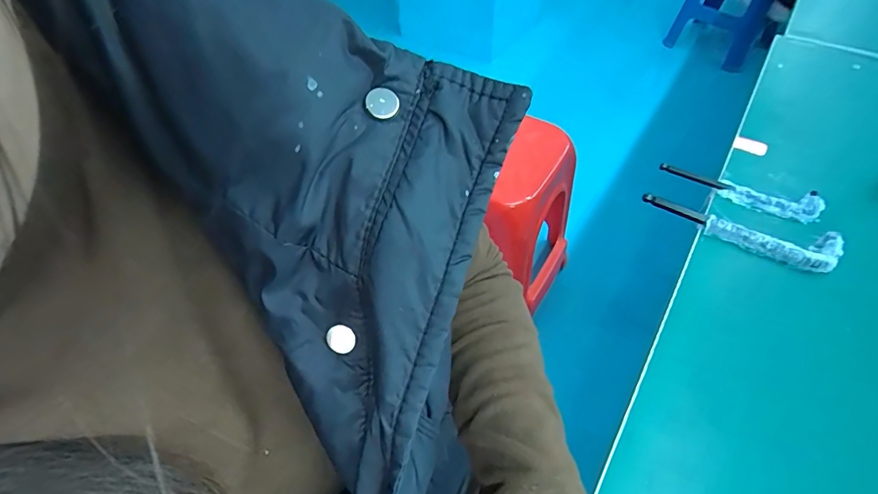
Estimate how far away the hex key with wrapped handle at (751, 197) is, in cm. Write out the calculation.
Opposite edges: (659, 169), (823, 199)
Physical size ~ 18.5 cm
Size in the image = sqrt((823 - 659)**2 + (199 - 169)**2) = 167 px
Focal length ~ 430 px
Distance from the camera = focal length * physical size / size in the image = 430 * 18.5 / 167 = 47.6 cm
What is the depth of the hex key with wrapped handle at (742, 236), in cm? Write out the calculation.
Opposite edges: (642, 200), (843, 242)
Physical size ~ 21.1 cm
Size in the image = sqrt((843 - 642)**2 + (242 - 200)**2) = 205 px
Distance from the camera = focal length * physical size / size in the image = 430 * 21.1 / 205 = 44.3 cm
